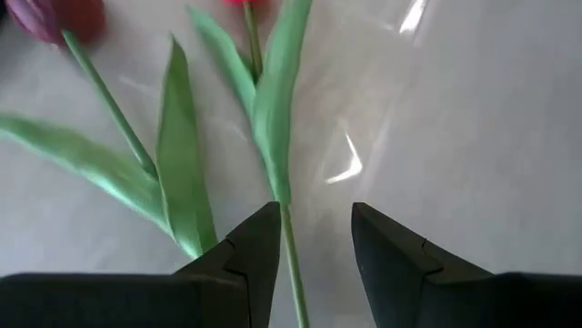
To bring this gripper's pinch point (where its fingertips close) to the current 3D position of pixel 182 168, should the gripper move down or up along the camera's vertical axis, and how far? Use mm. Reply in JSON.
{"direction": "up", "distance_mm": 18}

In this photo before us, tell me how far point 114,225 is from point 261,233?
3.16 inches

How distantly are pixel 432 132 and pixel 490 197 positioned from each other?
4.0cm

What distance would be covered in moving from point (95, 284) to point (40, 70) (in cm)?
14.4

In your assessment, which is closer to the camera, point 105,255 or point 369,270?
point 369,270

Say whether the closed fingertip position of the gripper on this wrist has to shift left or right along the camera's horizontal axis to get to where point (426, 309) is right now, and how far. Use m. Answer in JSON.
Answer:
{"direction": "right", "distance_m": 0.017}

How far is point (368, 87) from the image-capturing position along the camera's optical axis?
5.59 inches

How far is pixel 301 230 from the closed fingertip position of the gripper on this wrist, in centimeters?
2.0

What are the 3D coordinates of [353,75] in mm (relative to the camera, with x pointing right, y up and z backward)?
(29, 44, -143)

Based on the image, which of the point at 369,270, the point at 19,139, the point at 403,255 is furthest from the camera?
the point at 19,139

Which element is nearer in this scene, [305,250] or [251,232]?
[251,232]

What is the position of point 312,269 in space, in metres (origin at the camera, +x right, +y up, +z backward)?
(0.008, -0.043, -0.124)

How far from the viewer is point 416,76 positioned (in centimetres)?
14.5

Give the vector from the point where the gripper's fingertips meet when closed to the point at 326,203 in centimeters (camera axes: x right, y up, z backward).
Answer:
(0.4, 0.3, -2.0)

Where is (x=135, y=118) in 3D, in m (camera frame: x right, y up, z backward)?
(-0.070, 0.021, -0.130)

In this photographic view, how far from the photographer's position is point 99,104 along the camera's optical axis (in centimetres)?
13.0

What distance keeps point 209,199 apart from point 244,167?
2.0 centimetres

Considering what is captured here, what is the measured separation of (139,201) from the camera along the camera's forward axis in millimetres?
110

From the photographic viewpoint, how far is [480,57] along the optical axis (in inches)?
5.87

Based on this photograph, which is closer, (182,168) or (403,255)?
(403,255)

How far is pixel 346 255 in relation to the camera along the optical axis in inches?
4.97

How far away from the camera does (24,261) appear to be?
0.117m

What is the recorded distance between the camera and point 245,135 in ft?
0.433

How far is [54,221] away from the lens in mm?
121

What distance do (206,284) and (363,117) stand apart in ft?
0.387

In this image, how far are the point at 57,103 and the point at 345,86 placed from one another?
130 mm

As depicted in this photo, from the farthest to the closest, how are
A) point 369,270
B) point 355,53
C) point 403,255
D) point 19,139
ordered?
point 355,53 → point 19,139 → point 369,270 → point 403,255
